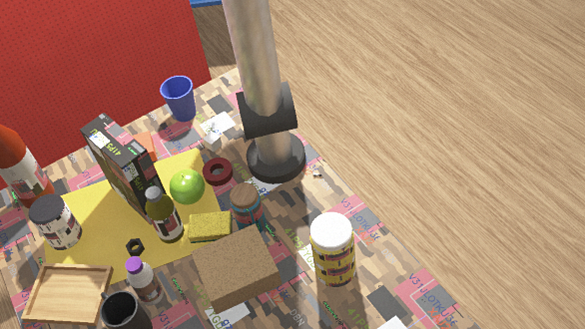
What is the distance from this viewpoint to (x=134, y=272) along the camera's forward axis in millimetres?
1128

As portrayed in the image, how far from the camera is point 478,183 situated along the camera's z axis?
2.315m

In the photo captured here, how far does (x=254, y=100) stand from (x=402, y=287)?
448 millimetres

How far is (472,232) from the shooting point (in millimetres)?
2195

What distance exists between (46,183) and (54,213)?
0.167 m

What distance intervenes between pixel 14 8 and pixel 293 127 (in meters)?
0.761

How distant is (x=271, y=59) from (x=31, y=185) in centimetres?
62.2

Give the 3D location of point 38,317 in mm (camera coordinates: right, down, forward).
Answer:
(-491, 296, 1202)

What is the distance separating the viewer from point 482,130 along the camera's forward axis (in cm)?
246.6

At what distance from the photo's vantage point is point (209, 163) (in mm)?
1390

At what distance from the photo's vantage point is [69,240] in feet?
4.243

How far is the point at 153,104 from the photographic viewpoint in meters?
1.897

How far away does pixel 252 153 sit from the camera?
137.7 cm

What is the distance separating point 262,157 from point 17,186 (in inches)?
20.83

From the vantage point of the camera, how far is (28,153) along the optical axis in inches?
51.21

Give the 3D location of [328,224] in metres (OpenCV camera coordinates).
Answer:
(0.064, 0.106, 1.110)

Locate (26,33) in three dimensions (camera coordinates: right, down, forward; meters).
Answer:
(-0.663, -0.327, 1.512)
